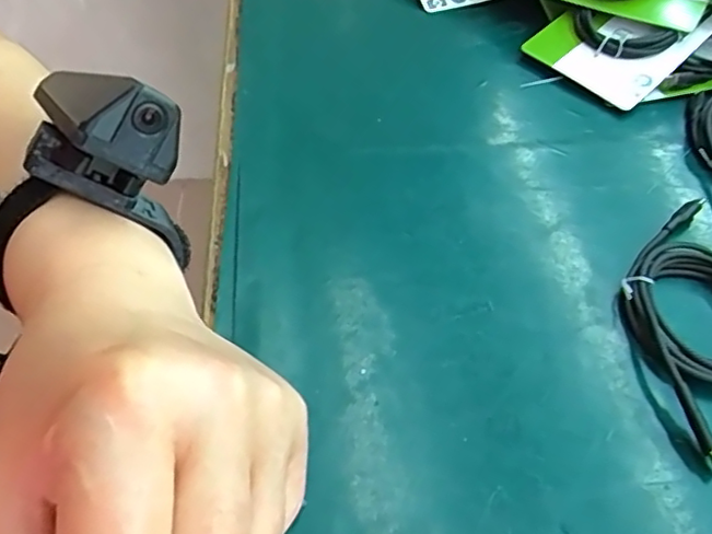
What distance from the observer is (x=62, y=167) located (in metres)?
0.217

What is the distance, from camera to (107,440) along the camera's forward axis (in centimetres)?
13.2

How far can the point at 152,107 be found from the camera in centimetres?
20.9

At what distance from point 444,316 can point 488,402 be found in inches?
2.01

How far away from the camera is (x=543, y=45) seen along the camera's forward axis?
47.7 centimetres

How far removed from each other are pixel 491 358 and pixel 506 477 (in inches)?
2.39

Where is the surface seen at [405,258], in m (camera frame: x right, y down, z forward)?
(0.028, -0.005, 0.350)

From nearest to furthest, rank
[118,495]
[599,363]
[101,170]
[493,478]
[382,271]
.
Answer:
[118,495]
[101,170]
[493,478]
[599,363]
[382,271]

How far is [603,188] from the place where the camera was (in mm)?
391

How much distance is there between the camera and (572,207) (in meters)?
0.381

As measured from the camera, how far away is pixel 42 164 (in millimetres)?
214

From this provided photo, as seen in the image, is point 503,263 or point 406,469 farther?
point 503,263

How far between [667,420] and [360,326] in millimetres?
156

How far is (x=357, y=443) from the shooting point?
28.4 cm

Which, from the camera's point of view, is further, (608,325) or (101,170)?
(608,325)

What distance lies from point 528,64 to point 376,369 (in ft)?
0.965

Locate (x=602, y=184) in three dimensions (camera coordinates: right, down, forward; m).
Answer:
(0.159, -0.053, 0.393)

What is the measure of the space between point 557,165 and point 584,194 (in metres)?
0.028

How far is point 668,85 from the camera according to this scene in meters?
0.449

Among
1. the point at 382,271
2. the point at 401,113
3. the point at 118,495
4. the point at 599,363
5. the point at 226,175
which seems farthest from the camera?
the point at 401,113

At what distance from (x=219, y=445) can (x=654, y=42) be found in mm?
454

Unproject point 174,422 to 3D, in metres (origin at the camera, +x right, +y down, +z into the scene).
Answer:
(-0.040, 0.034, 0.140)

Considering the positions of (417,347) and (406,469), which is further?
(417,347)
